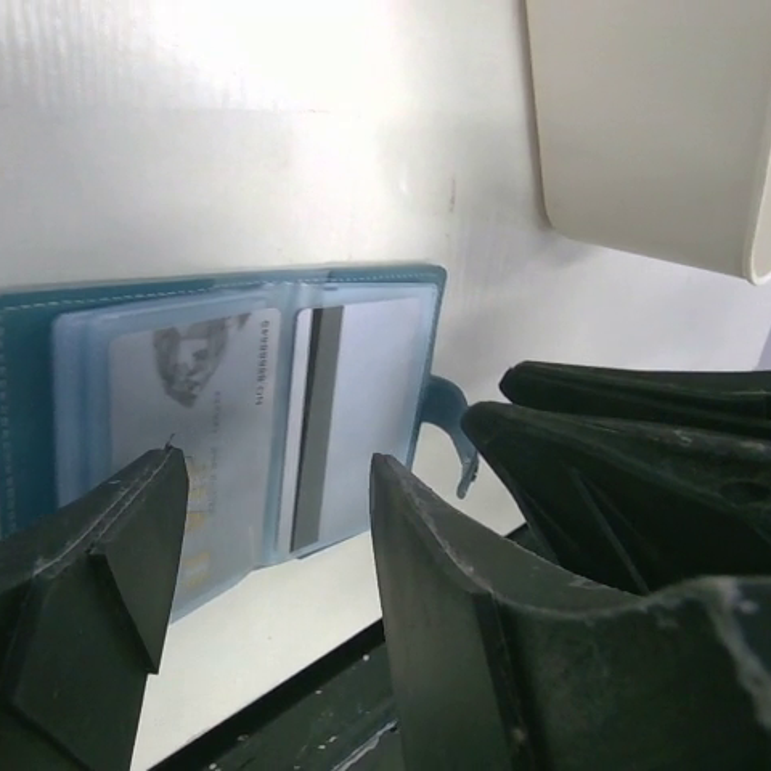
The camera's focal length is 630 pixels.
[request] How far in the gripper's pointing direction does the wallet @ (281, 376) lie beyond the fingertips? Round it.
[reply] 4 centimeters
